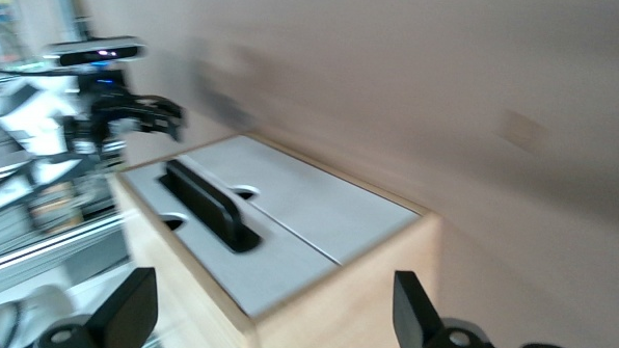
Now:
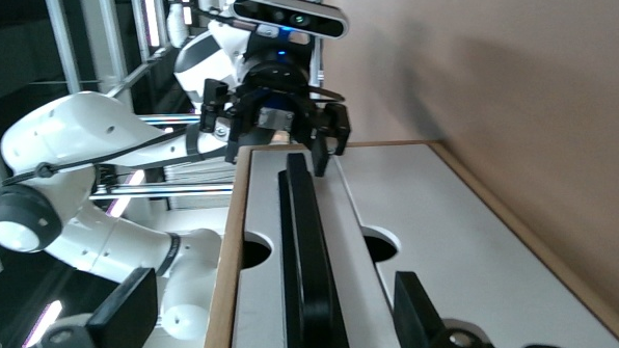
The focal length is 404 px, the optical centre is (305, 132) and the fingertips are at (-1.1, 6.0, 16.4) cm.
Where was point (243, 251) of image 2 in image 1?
[166, 224]
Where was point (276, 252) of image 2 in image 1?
[190, 217]
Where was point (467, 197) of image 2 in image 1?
[279, 156]
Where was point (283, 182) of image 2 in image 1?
[167, 181]
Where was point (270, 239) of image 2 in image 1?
[180, 213]
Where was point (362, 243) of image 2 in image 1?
[236, 195]
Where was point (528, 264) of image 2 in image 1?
[321, 176]
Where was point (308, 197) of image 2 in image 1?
[197, 176]
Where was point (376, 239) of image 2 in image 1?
[241, 193]
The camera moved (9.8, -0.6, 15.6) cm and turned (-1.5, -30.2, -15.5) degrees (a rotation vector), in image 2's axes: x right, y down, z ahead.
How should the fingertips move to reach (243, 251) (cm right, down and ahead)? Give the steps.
Match in image 1: (166, 224)
Lens distortion: small
With the camera's turn undone = (166, 224) rotated by (1.5, 30.2, 15.5) degrees = (366, 199)
Disparity in x = 366 - 243 = 123 px
Pixels from centre = 366 - 305 = 61 px
Depth = (focal length × move right - pixels from centre × move ahead) / disparity = (404 × 9.8 - 61 × 15.6) / 123 = (3959.2 - 951.6) / 123 = 3007.6 / 123 = 24.5 cm
Right of the camera = (x - centre x) × depth / focal length = (243 - 305) × 24.5 / 404 = -3.8 cm
Down from the camera = (y - centre y) × depth / focal length = (251 - 132) × 24.5 / 404 = 7.2 cm
Offset = (right, down, depth) - fingertips = (-3.8, 7.2, 24.5) - (-1.1, 6.0, 16.4) = (-2.7, 1.2, 8.1) cm
Would the fingertips close on that exact spot? no
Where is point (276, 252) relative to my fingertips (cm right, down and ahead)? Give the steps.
Match in image 1: (190, 217)
Lens distortion: small
With the camera's turn undone = (190, 217) rotated by (1.5, 30.2, 15.5) degrees = (388, 200)
Disparity in x = 388 - 276 = 112 px
Pixels from centre = 388 - 305 = 83 px
Depth = (focal length × move right - pixels from centre × move ahead) / disparity = (404 × 9.8 - 83 × 15.6) / 112 = (3959.2 - 1294.8) / 112 = 2664.4 / 112 = 23.8 cm
Right of the camera = (x - centre x) × depth / focal length = (276 - 305) × 23.8 / 404 = -1.7 cm
Down from the camera = (y - centre y) × depth / focal length = (252 - 132) × 23.8 / 404 = 7.1 cm
Offset = (right, down, depth) - fingertips = (-1.7, 7.1, 23.8) - (-1.1, 6.0, 16.4) = (-0.6, 1.1, 7.4) cm
Would the fingertips close on that exact spot? no
